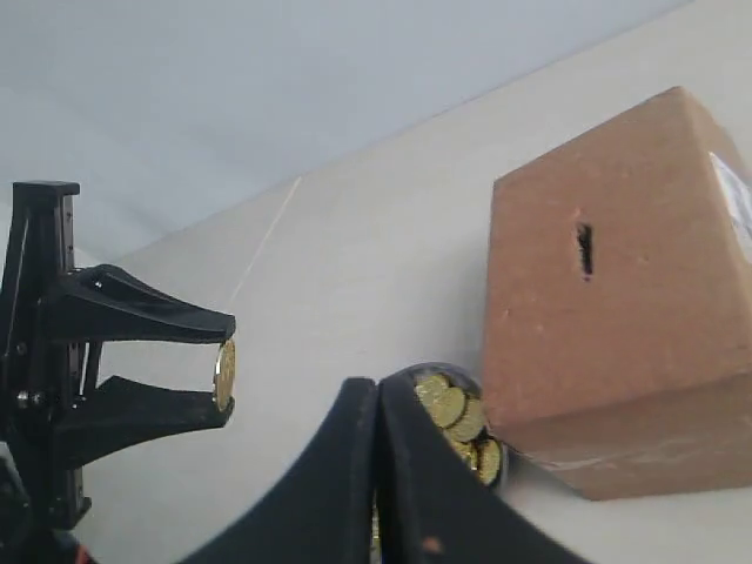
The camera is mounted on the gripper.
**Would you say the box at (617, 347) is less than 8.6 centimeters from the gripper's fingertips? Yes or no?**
No

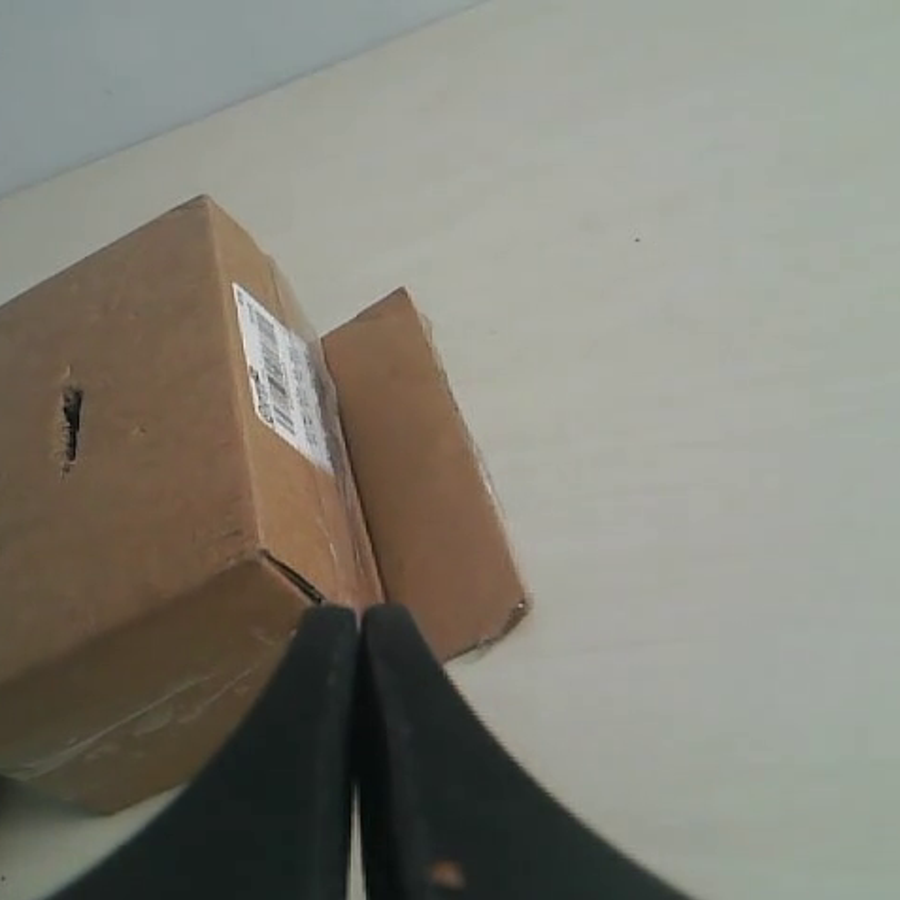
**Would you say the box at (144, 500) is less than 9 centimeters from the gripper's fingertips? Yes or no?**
No

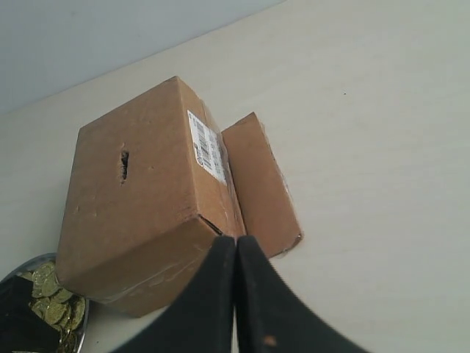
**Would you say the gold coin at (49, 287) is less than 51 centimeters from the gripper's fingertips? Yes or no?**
Yes

